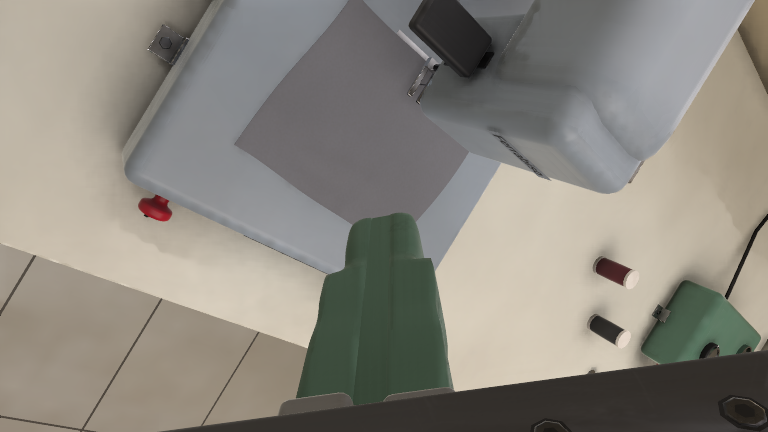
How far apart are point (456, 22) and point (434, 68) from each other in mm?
119

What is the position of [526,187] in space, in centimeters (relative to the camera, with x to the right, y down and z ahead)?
(18.5, -3.7, 62.7)

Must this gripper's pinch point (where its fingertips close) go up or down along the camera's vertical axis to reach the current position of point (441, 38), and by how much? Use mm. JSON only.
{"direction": "up", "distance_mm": 105}

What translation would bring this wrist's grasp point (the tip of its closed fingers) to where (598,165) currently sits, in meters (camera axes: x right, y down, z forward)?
(0.104, -0.033, 0.085)

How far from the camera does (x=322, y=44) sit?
0.368 m

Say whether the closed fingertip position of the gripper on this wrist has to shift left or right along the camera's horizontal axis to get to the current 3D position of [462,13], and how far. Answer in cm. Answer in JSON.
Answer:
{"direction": "right", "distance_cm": 4.2}

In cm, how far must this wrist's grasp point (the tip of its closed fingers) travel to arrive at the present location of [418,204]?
30.7

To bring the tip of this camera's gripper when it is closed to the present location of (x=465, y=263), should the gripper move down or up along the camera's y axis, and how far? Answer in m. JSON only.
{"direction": "down", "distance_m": 0.052}

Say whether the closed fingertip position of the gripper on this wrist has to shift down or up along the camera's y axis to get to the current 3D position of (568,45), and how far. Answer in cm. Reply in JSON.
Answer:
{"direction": "up", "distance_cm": 8.9}

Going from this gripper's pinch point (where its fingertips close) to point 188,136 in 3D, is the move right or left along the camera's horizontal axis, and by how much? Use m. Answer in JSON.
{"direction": "left", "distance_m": 0.140}

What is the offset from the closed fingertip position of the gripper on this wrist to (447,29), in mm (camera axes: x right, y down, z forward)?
(33, -110, 111)

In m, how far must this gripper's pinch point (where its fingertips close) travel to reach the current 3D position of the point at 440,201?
0.323

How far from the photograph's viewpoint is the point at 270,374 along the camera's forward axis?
147.8 cm

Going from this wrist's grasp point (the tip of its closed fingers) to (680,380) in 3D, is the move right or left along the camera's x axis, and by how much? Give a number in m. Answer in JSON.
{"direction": "right", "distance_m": 0.034}

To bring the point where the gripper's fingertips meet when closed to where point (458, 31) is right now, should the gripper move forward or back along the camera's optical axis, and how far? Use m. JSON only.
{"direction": "forward", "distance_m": 0.114}

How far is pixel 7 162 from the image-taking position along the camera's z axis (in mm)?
359

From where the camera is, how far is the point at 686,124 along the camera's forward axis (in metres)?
0.754

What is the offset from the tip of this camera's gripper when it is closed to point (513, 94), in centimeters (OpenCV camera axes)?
(6.6, -7.1, 9.7)
